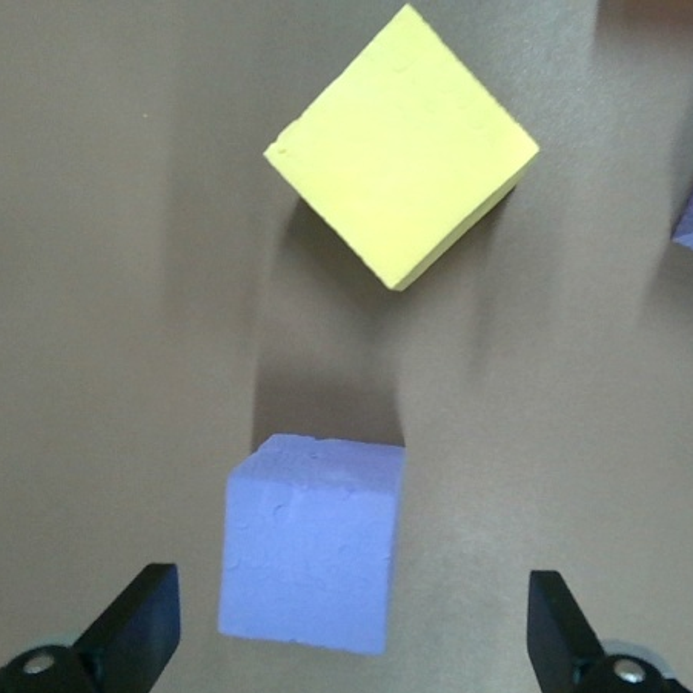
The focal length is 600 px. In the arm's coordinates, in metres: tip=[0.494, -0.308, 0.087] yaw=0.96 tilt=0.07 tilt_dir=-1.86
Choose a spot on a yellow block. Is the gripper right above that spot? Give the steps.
Yellow block: at (403, 146)
Where the gripper would land: (368, 547)
Error right in the image ≈ 0.014 m
Error up in the image ≈ 0.130 m
Image right, in the arm's axes = (cos(yaw), sin(yaw)) = (cos(0.96), sin(0.96)) = (0.574, 0.819)
Image up, in the arm's axes = (-sin(yaw), cos(yaw)) = (-0.819, 0.574)
Move = error right × image right + error up × image up = 0.014 × (0.574, 0.819) + 0.130 × (-0.819, 0.574) = (-0.098, 0.086) m
New position = tip + move = (0.494, -0.308) + (-0.098, 0.086) = (0.396, -0.222) m
Distance to move = √((-0.098)² + 0.086²) = 0.130 m
Lined up (within 0.02 m)? 0.130 ≥ 0.02, so no
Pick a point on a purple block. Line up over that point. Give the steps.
Purple block: at (315, 543)
Where the gripper would land: (368, 547)
Error right in the image ≈ -0.018 m
Error up in the image ≈ 0.002 m
Image right, in the arm's axes = (cos(yaw), sin(yaw)) = (cos(0.96), sin(0.96)) = (0.574, 0.819)
Image up, in the arm's axes = (-sin(yaw), cos(yaw)) = (-0.819, 0.574)
Move = error right × image right + error up × image up = -0.018 × (0.574, 0.819) + 0.002 × (-0.819, 0.574) = (-0.012, -0.014) m
New position = tip + move = (0.494, -0.308) + (-0.012, -0.014) = (0.482, -0.322) m
Distance to move = √((-0.012)² + (-0.014)²) = 0.018 m
Lined up to begin with (within 0.02 m)? 0.018 < 0.02, so yes
